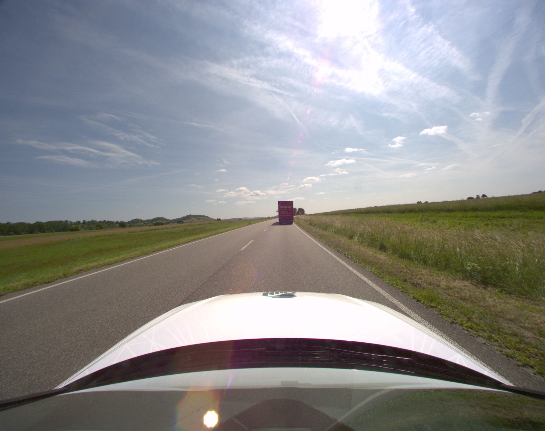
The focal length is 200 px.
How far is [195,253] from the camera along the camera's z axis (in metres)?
9.18

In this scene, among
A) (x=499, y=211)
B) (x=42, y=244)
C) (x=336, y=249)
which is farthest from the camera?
(x=42, y=244)

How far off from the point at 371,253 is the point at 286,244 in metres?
4.35

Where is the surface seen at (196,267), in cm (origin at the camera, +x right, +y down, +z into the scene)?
(-247, 161, 627)

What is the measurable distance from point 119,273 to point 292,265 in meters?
5.16

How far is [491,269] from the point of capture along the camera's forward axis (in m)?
4.24

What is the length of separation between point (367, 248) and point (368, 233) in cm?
239

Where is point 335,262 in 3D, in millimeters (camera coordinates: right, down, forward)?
(1918, 1547, 6584)

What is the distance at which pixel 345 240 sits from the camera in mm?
11740

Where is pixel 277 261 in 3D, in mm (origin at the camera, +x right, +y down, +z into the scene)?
(22, 1557, 6902)

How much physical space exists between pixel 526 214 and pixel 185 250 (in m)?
17.7

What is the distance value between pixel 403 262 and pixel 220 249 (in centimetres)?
747

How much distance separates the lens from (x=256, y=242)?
465 inches

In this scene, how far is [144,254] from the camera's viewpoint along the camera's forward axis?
931 centimetres

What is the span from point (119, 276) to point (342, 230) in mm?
14287

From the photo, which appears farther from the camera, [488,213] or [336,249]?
[488,213]

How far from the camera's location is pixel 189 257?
8.08 m

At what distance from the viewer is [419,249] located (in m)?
6.64

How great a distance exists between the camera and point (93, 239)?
4106 centimetres

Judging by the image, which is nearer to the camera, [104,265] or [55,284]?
[55,284]

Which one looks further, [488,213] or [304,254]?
[488,213]

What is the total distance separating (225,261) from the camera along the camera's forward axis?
7.04 metres

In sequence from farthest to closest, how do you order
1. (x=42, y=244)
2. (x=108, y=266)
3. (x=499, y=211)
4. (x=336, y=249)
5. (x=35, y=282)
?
(x=42, y=244) > (x=499, y=211) > (x=336, y=249) > (x=108, y=266) > (x=35, y=282)
